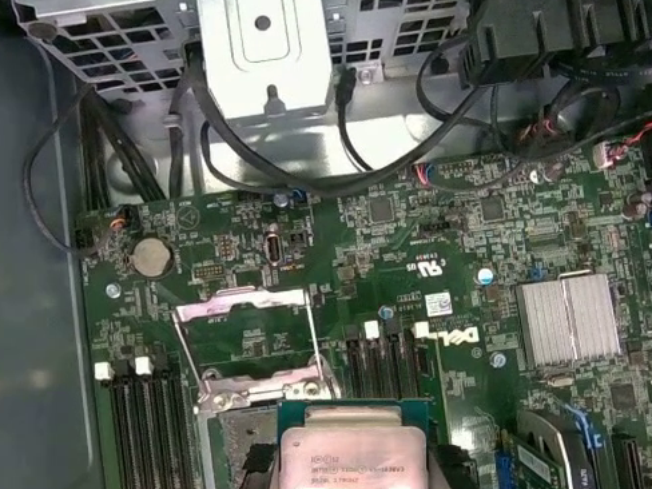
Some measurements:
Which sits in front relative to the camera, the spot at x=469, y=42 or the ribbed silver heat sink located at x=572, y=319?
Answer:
the spot at x=469, y=42
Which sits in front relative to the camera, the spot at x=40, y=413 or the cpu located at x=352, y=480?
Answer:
the cpu located at x=352, y=480
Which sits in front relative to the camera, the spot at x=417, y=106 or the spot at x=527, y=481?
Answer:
the spot at x=527, y=481
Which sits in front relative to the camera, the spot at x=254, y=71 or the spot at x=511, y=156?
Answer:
the spot at x=254, y=71
